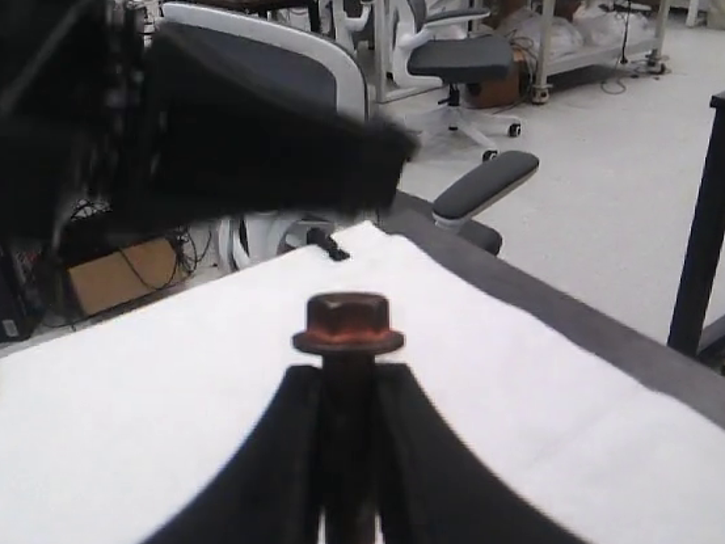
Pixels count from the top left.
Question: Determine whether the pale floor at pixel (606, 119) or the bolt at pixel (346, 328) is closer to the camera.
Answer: the bolt

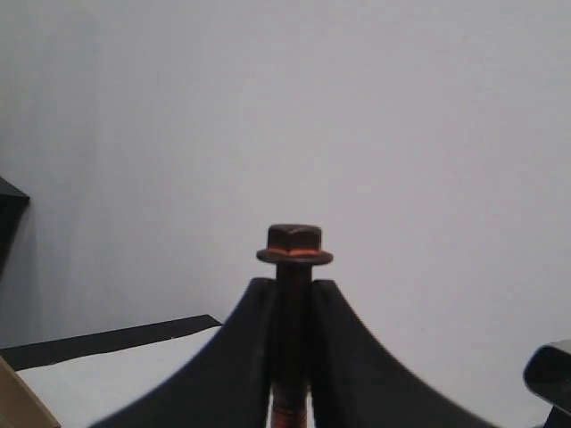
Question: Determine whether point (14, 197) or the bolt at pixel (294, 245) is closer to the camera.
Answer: the bolt at pixel (294, 245)

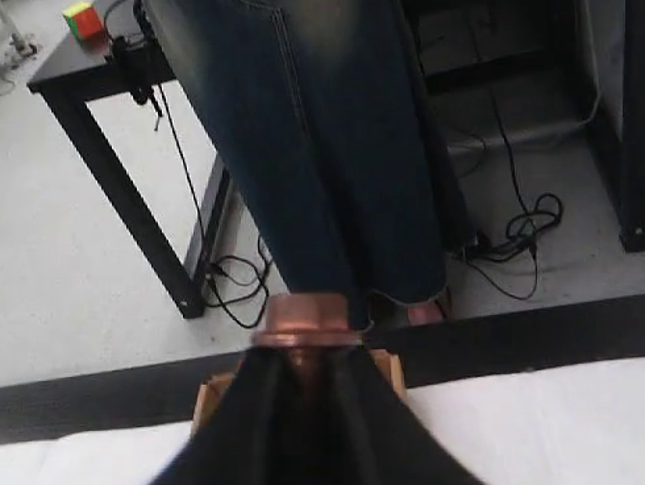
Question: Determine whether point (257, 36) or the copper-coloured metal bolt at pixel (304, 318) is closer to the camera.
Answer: the copper-coloured metal bolt at pixel (304, 318)

